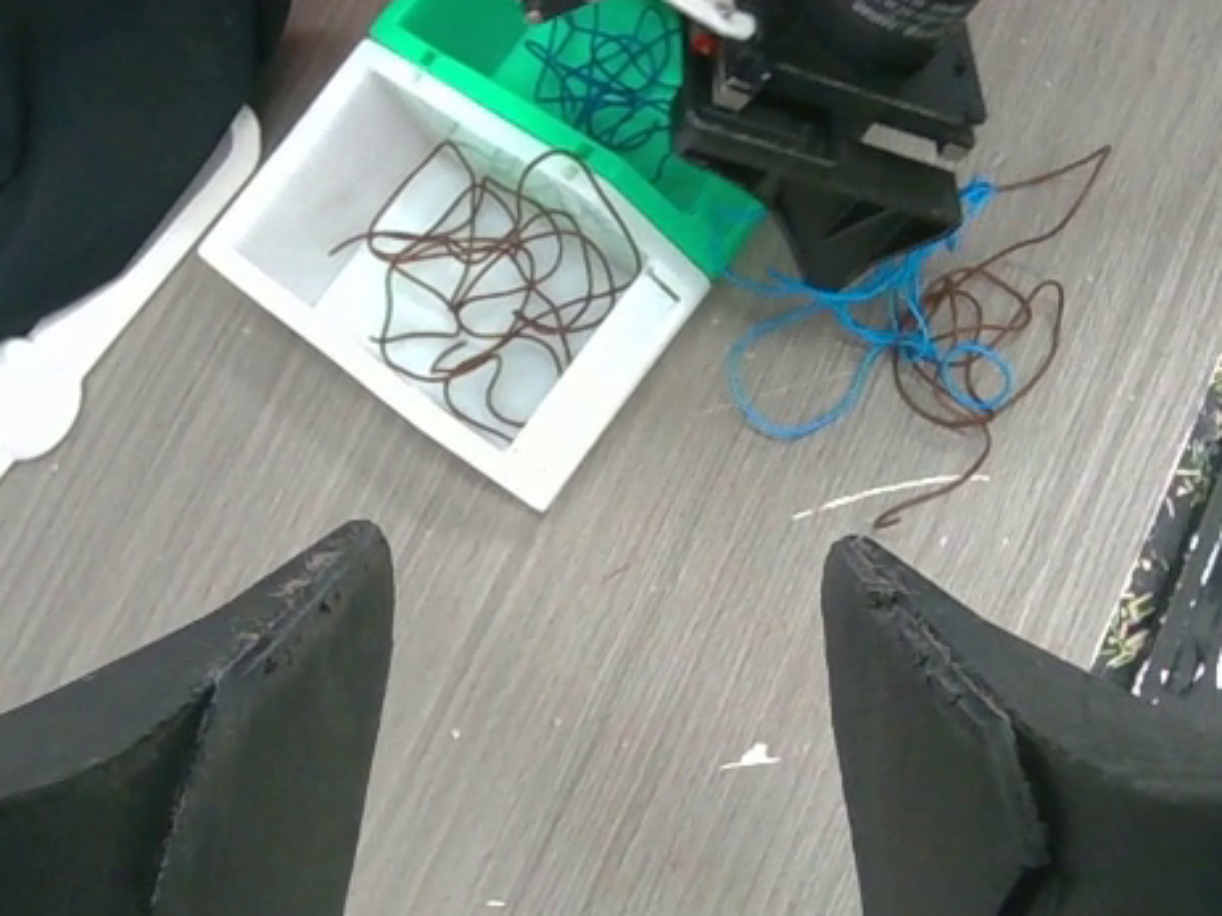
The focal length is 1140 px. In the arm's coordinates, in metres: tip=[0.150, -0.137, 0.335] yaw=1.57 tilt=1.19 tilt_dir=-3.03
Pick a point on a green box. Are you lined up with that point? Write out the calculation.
Green box: at (452, 27)
Where the gripper would land, going straight down: (824, 696)
Offset right in the picture ≈ -0.148 m
Offset up in the picture ≈ 0.296 m
Picture right, in the arm's axes = (cos(yaw), sin(yaw)) = (cos(1.57), sin(1.57)) = (0.001, 1.000)
Picture up, in the arm's axes = (-sin(yaw), cos(yaw)) = (-1.000, 0.001)
Move = offset right · picture right + offset up · picture up = -0.148 · (0.001, 1.000) + 0.296 · (-1.000, 0.001) = (-0.296, -0.148) m
Target = tip + move = (0.150, -0.137) + (-0.296, -0.148) = (-0.146, -0.285) m
Distance to move = √((-0.296)² + (-0.148)²) = 0.331 m
Lined up (within 0.02 m)? 0.331 ≥ 0.02, so no
